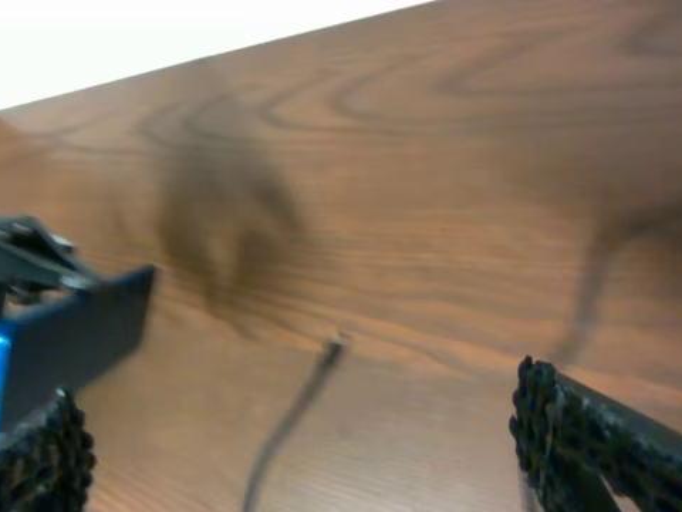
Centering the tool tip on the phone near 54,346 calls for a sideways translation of 0.132 m left.
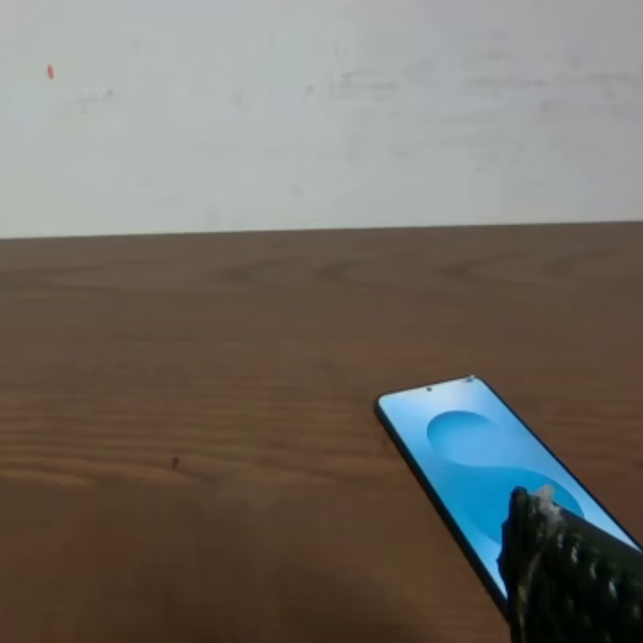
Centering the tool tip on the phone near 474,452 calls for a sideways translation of 0.126 m right.
